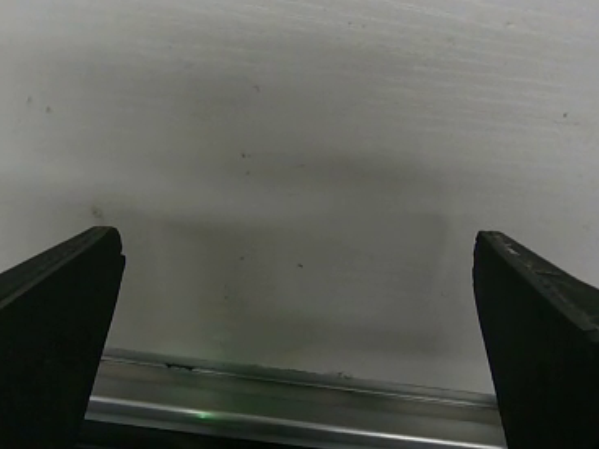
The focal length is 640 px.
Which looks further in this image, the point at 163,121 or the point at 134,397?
the point at 134,397

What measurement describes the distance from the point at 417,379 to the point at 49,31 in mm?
141

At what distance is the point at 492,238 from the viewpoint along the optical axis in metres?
0.136

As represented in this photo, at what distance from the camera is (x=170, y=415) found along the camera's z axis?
21.1cm

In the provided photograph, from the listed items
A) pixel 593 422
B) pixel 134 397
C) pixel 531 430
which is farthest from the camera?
pixel 134 397

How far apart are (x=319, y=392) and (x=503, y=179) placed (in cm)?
9.0

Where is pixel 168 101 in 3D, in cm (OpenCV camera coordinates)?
(-3.2, -3.1, 15.8)

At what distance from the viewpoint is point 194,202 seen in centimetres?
17.1

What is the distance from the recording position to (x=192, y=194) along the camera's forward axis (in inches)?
6.69

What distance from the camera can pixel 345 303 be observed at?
0.603 feet

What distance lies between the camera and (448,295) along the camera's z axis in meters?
0.180

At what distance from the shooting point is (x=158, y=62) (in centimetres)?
15.3

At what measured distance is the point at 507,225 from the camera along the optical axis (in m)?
0.168

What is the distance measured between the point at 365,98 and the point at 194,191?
2.02 inches

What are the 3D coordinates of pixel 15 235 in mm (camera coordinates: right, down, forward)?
(-79, 3, 180)

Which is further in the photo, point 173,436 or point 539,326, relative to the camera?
point 173,436

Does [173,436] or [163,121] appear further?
[173,436]

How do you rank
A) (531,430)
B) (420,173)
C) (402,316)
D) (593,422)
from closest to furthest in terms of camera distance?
(593,422), (531,430), (420,173), (402,316)

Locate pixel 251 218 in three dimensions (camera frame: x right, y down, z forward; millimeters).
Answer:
(-13, -2, 172)

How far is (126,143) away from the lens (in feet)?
0.538

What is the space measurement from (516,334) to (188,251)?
95 millimetres

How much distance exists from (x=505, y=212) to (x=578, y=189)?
19mm

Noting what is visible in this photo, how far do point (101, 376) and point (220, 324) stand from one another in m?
0.047
